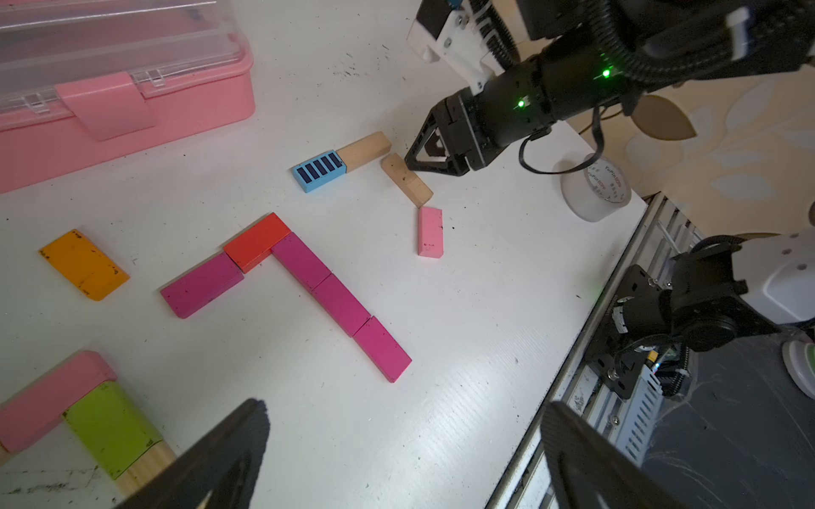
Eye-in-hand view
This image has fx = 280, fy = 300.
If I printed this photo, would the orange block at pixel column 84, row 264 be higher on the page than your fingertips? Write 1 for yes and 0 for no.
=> 1
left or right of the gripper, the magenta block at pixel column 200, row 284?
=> left
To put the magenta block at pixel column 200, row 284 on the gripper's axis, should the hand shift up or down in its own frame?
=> down
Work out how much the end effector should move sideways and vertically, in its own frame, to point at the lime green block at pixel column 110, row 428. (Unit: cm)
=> left 21.9 and down 11.4
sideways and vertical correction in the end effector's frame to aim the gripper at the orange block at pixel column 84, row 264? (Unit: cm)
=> left 27.2 and down 2.8
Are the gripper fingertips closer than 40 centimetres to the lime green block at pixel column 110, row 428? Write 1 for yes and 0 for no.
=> 1
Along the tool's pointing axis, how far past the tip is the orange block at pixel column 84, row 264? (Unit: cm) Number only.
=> 14.8
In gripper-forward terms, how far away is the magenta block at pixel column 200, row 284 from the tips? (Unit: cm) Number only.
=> 15.8
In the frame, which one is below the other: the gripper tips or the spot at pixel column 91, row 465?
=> the spot at pixel column 91, row 465
